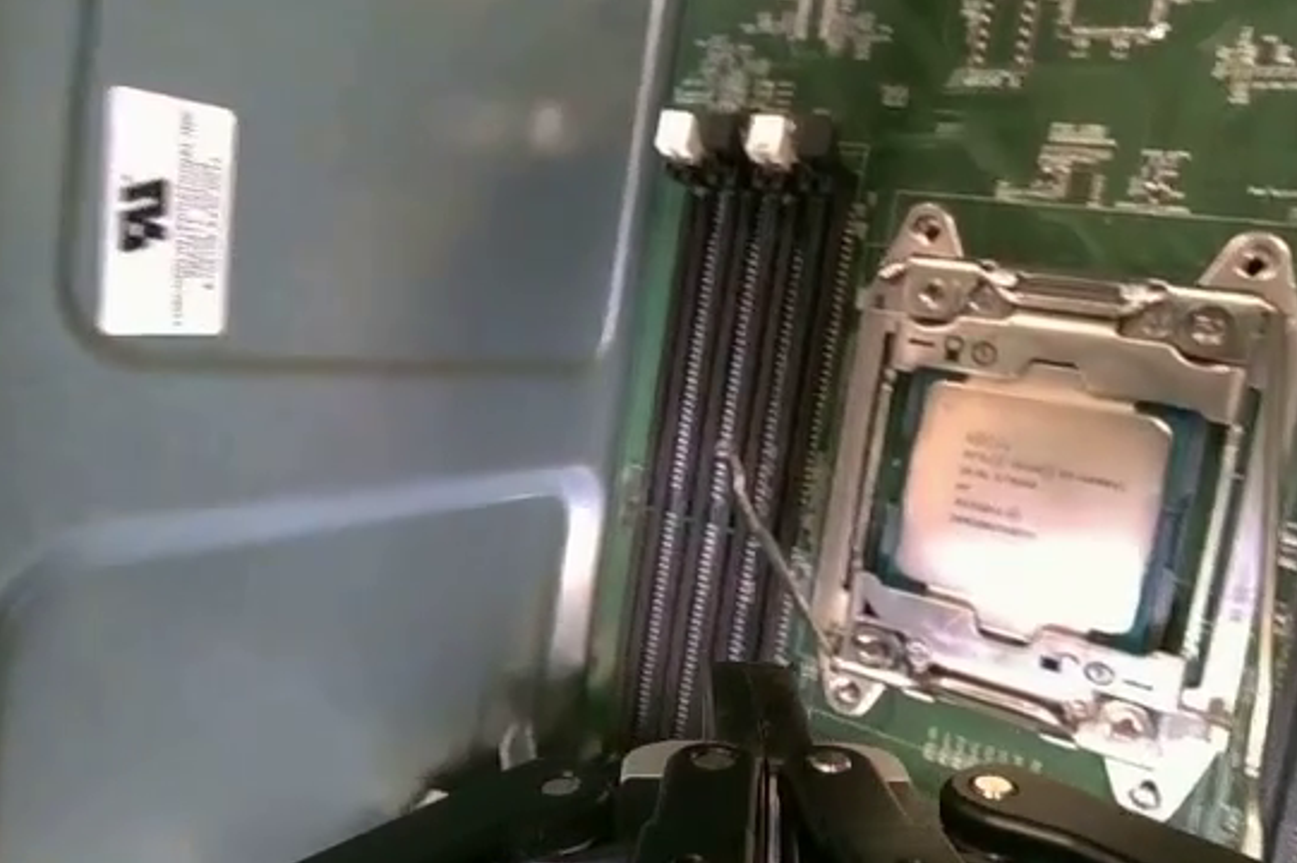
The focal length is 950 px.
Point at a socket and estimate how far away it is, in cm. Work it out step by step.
Location: (1063, 492)
Edges: (834, 472), (1278, 535)
Apparent size = sqrt((1278 - 834)^2 + (535 - 472)^2) = 448 px
Real size ≈ 7.7 cm
Distance = focal length * real size / apparent size = 950 * 7.7 / 448 = 16.3 cm
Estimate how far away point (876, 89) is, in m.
0.188
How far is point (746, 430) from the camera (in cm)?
20.1
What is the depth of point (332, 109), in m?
0.137
